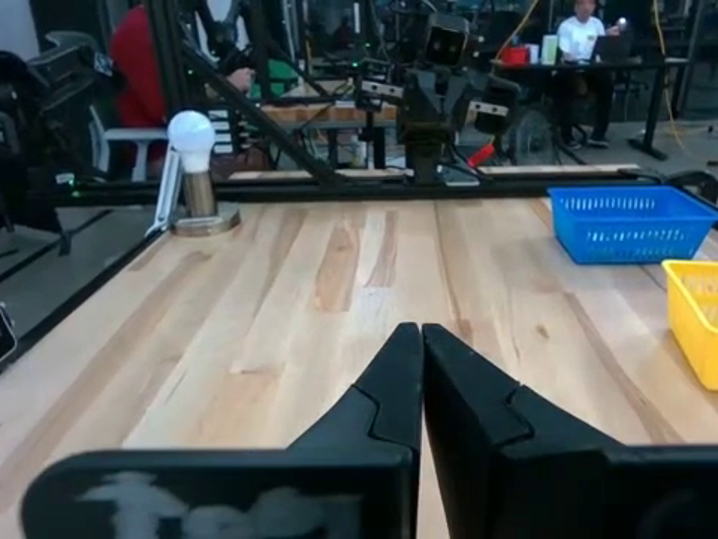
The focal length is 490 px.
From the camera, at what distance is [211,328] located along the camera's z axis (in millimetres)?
448

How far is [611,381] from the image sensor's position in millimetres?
353

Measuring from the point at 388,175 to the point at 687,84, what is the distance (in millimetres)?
4308

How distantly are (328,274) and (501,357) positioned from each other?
218mm

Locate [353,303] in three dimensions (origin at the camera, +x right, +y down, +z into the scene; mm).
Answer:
(-4, 33, 477)

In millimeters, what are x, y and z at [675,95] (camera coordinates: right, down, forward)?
(2642, -1454, 3900)

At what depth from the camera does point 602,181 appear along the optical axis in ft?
2.415

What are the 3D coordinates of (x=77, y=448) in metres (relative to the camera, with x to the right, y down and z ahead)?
(-0.183, 0.117, 0.325)

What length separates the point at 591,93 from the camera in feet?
11.782

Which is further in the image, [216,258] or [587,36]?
[587,36]

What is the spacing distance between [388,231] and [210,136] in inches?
10.37

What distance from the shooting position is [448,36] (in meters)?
0.540

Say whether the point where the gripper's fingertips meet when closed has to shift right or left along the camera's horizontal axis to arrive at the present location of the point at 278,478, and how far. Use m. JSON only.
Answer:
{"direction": "left", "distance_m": 0.021}

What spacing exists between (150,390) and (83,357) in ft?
0.286

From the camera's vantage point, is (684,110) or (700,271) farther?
(684,110)

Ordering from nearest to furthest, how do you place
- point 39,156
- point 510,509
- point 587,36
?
point 510,509, point 39,156, point 587,36

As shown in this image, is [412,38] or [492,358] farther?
[412,38]

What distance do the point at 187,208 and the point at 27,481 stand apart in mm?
437

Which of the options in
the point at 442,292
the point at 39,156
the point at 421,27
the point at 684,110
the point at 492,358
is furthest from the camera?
the point at 684,110

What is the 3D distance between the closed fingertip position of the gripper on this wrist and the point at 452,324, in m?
0.334

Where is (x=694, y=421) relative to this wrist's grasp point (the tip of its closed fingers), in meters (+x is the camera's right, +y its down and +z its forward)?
(0.208, 0.083, 0.203)

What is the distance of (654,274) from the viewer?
492 millimetres

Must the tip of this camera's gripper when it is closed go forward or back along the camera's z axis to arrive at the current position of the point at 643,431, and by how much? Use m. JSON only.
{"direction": "forward", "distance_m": 0.198}

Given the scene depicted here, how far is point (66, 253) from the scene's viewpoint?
2788mm

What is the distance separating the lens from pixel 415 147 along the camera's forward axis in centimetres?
72.7

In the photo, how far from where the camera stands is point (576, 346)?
393mm

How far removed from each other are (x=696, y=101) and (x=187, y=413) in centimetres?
490.3
